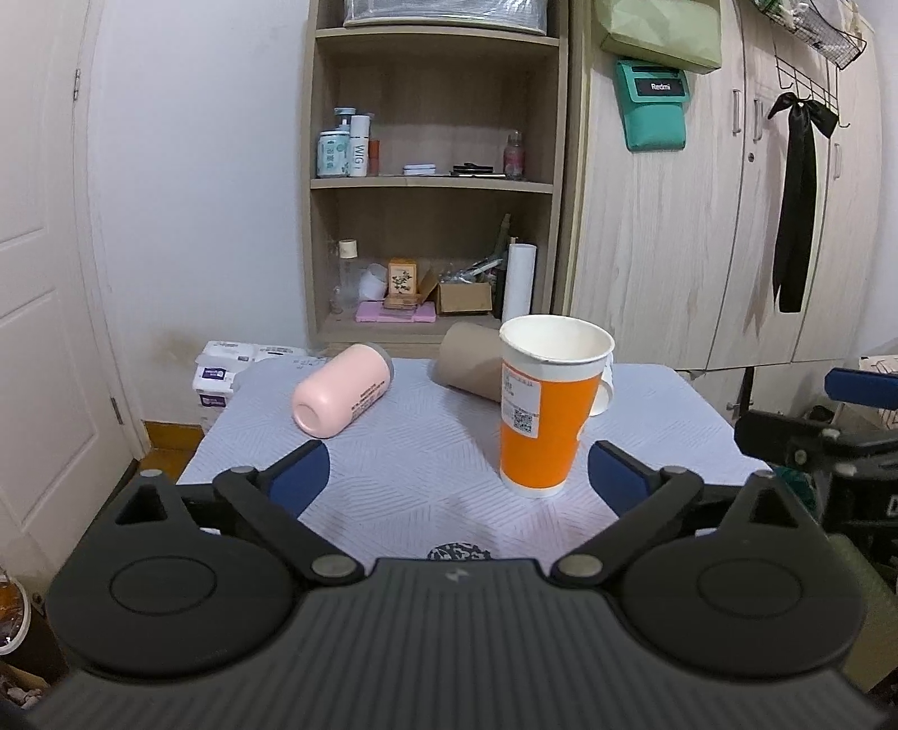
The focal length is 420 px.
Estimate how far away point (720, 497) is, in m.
0.079
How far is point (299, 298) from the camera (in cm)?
113.5
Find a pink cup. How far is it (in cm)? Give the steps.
Pixel: (338, 391)
Opposite edges: (324, 365), (360, 413)
Size in pixels = √((360 - 324)² + (413 - 365)²) = 60 px
Actual size ≈ 5.7 cm
Depth = focal length · actual size / size in pixels = 420 · 5.7 / 60 = 39.9 cm
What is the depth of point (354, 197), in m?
0.967
